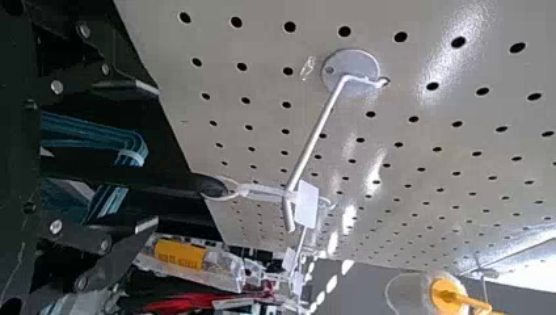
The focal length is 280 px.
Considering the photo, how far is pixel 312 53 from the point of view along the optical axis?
0.163 meters

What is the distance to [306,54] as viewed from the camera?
6.46 inches

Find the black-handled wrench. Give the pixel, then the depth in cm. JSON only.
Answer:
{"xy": [164, 184], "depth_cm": 11.5}

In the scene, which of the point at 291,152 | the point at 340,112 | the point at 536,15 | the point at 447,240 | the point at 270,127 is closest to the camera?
the point at 536,15

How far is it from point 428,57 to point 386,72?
23mm

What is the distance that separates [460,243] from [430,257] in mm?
75

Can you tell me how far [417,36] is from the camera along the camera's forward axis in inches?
5.74

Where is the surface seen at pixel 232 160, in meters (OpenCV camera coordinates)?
(-0.044, 0.004, 0.272)

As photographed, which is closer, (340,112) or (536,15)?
(536,15)

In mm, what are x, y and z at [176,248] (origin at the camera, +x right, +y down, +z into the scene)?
(-89, 81, 247)

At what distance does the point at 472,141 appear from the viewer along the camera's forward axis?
0.665ft

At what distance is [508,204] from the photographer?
0.872ft

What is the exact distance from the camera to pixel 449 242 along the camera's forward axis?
361 millimetres

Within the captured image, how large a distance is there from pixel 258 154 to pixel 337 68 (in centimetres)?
11.5

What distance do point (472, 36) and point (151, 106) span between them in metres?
0.242

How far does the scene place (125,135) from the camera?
8.43 inches

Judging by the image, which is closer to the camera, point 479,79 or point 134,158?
point 479,79

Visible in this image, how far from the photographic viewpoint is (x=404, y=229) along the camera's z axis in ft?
1.132
